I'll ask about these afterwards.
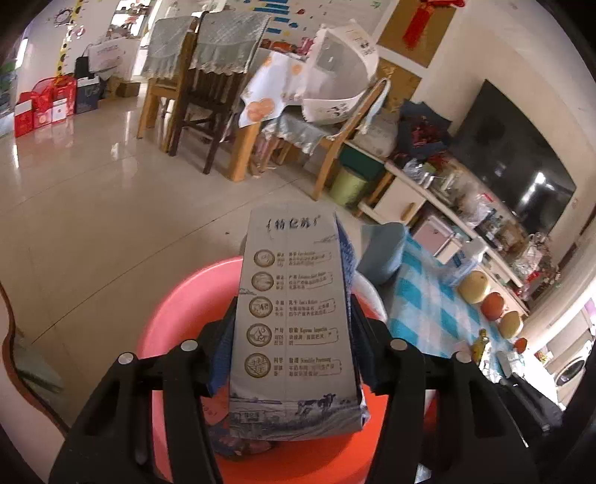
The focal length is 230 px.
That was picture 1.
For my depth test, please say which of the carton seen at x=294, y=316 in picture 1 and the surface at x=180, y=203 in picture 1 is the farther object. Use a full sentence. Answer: Seen from the camera, of the carton seen at x=294, y=316 in picture 1 and the surface at x=180, y=203 in picture 1 the further one is the surface at x=180, y=203 in picture 1.
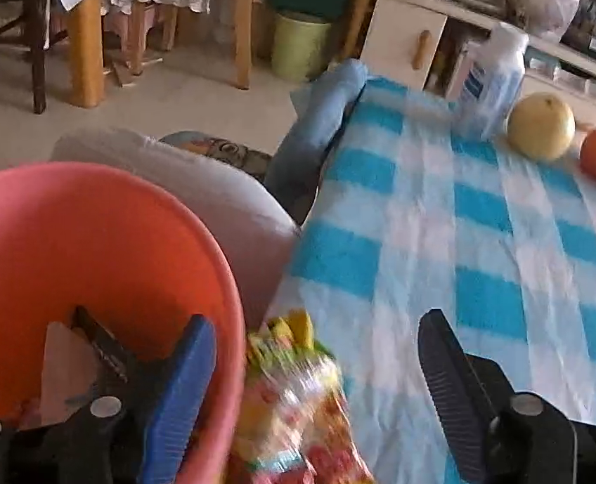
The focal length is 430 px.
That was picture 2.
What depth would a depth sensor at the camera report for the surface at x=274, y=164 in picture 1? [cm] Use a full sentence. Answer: The surface at x=274, y=164 in picture 1 has a depth from the camera of 164.5 centimetres.
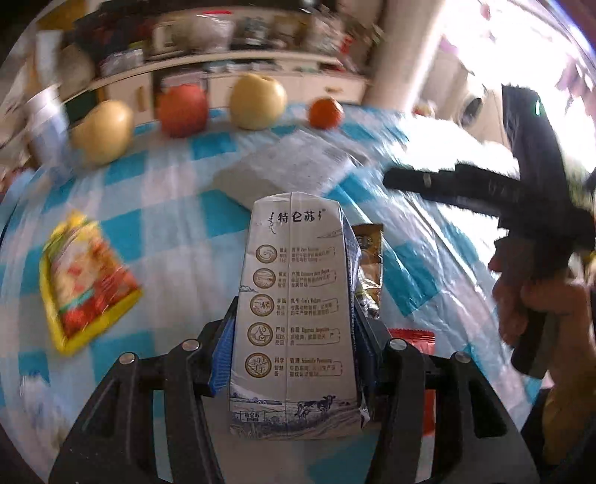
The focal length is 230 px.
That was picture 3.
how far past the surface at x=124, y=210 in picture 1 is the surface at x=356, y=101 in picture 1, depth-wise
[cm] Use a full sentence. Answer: From the viewpoint, the surface at x=356, y=101 in picture 1 is farther than the surface at x=124, y=210 in picture 1 by approximately 20.6 centimetres.
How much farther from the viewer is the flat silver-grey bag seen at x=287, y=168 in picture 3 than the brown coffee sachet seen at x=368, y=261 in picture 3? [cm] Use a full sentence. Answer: Depth-wise, the flat silver-grey bag seen at x=287, y=168 in picture 3 exceeds the brown coffee sachet seen at x=368, y=261 in picture 3 by 3.7 centimetres.
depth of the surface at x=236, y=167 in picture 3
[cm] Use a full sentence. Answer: Along the camera's viewing axis, the surface at x=236, y=167 in picture 3 is 19.7 centimetres out.
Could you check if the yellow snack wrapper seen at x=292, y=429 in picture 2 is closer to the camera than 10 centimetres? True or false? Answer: False
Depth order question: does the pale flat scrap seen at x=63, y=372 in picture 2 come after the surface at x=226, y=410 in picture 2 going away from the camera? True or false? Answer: True
